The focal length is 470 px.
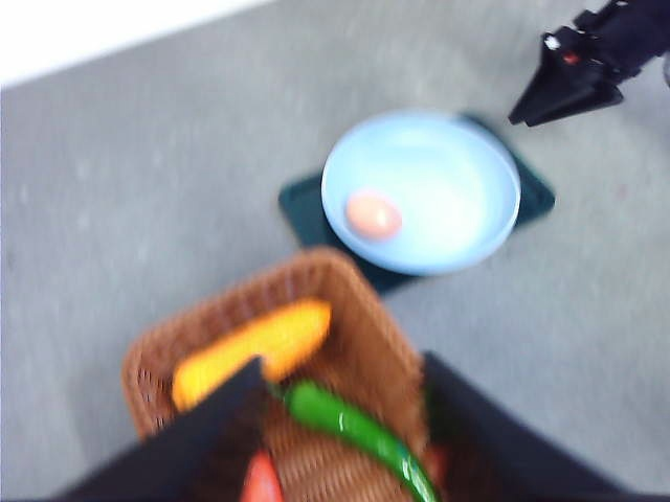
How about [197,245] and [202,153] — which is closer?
[197,245]

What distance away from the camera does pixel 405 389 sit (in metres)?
0.368

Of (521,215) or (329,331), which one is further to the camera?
(521,215)

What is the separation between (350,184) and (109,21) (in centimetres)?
42.0

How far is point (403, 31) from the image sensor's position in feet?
2.319

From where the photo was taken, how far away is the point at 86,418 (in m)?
0.402

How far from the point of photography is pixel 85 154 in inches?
22.44

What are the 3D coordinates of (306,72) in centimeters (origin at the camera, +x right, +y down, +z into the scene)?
(-5.8, -24.5, 65.6)

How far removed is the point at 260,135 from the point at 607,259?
417mm

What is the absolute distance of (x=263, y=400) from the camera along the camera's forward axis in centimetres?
11.5

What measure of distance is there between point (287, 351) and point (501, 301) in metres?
0.218

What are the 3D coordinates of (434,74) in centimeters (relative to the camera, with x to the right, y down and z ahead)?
(11.9, -24.1, 65.5)

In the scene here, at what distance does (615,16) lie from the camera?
44.3 cm

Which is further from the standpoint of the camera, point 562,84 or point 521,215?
point 521,215

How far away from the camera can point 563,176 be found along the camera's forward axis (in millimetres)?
555

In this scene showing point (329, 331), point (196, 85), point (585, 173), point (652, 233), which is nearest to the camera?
point (329, 331)

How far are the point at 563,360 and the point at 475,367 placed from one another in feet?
0.265

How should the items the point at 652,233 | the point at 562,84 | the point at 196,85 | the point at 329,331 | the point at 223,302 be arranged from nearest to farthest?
the point at 223,302, the point at 329,331, the point at 562,84, the point at 652,233, the point at 196,85

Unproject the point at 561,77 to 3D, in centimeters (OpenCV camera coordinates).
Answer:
(21.0, -17.1, 47.2)

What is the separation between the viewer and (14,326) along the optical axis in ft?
1.467

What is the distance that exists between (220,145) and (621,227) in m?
0.465

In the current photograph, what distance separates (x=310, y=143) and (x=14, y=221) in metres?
0.336

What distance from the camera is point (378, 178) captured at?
1.793 ft
